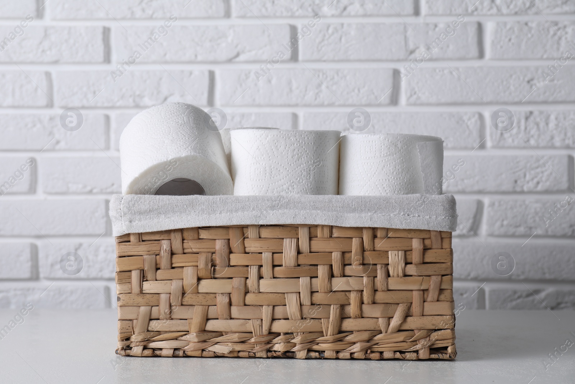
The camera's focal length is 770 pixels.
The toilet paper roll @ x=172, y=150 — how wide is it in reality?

10.6 cm

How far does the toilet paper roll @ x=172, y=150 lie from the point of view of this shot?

75.5 cm

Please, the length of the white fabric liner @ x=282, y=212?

33.2 cm

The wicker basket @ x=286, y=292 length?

32.4 cm

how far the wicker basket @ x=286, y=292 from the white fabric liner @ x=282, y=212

7.8 cm

